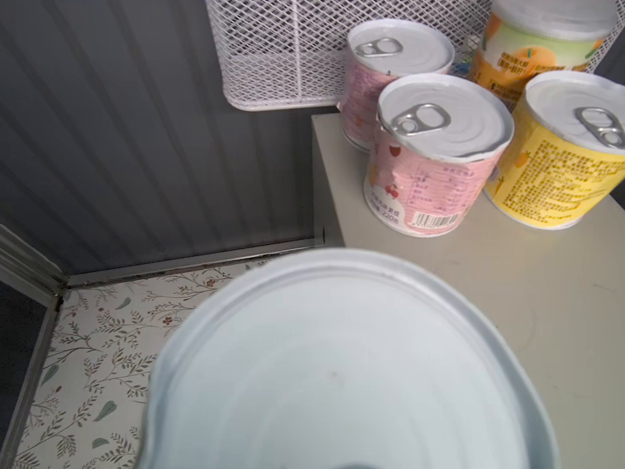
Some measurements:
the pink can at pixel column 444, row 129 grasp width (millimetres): 67
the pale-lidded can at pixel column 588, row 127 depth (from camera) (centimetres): 16.3
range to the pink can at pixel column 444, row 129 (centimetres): 15.9
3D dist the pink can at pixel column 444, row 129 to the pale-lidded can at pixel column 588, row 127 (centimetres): 8.3
